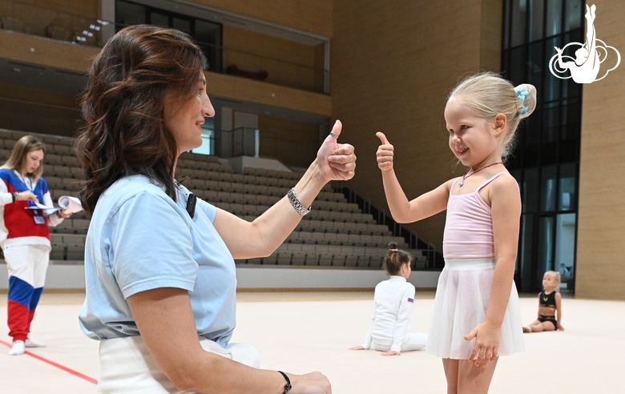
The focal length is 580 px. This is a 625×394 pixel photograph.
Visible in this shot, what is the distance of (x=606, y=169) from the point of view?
12.2m

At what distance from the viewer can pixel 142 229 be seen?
1016 mm

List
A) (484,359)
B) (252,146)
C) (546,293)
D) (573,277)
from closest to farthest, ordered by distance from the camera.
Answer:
(484,359) < (546,293) < (573,277) < (252,146)

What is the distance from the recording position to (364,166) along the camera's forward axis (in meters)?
17.9

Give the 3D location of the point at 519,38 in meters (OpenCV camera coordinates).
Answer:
(5.38, -4.13, 14.96)

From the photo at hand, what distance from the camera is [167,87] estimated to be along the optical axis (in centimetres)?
114

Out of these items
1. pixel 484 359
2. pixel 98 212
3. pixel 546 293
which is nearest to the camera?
pixel 98 212

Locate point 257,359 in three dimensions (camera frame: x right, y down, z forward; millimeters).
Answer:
(-119, 354, 1252)

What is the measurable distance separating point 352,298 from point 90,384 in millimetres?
7791

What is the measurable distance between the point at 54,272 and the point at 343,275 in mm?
5972

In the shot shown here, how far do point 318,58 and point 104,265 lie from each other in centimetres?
1963

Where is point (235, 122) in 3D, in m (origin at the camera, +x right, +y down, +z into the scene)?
(-2.50, -2.44, 18.81)

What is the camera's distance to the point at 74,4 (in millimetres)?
16219

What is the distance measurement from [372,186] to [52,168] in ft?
29.3

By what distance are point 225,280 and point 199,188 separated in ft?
45.3

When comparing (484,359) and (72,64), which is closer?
(484,359)

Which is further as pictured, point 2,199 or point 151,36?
point 2,199

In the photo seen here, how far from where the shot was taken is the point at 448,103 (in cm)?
191

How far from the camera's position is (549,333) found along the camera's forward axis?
18.9 ft

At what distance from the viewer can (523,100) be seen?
1950 millimetres

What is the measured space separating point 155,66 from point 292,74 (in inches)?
720

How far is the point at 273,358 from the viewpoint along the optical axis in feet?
13.0

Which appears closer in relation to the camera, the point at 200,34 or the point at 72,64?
the point at 72,64
